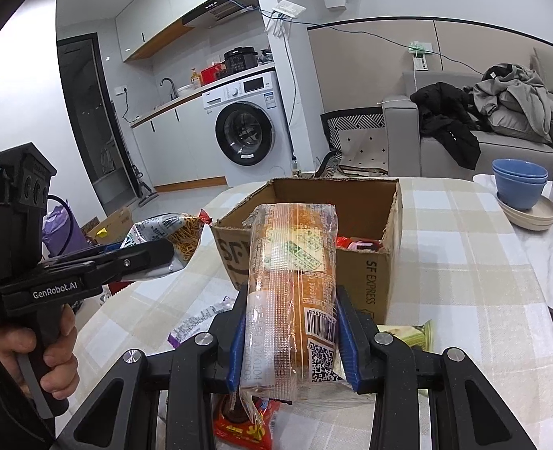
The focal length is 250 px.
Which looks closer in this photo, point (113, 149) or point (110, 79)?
point (110, 79)

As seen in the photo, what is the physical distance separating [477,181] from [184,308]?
3.184ft

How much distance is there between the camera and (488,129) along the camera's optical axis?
1134 millimetres

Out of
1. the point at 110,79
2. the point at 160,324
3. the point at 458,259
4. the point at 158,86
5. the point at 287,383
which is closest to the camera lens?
the point at 287,383

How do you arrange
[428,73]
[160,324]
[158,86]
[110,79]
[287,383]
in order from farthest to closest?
[158,86], [110,79], [428,73], [160,324], [287,383]

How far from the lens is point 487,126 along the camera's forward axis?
1.137 meters

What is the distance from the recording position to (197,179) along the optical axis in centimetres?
268.3

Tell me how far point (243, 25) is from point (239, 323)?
286.3cm

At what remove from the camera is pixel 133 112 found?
2536mm

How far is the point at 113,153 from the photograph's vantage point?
303.6 cm

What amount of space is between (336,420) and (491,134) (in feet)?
6.112

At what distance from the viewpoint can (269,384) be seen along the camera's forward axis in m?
0.078

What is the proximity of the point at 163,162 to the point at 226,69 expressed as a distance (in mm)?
1376

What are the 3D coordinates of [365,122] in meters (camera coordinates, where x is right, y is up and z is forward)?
(0.844, 0.991, 2.113)

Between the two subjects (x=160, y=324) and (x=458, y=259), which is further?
(x=160, y=324)

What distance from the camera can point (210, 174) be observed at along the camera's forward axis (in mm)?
2570

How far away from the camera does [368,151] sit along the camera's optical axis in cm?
226.7

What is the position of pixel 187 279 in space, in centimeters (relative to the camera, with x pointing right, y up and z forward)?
(-16.7, -10.1, 43.2)

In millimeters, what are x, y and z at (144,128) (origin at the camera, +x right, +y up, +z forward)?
(-1647, 1198, 2571)

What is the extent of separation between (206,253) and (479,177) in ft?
3.163

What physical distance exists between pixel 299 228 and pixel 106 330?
17.51 inches

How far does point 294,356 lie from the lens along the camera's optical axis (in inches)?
3.27

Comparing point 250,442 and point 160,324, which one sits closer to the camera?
point 250,442
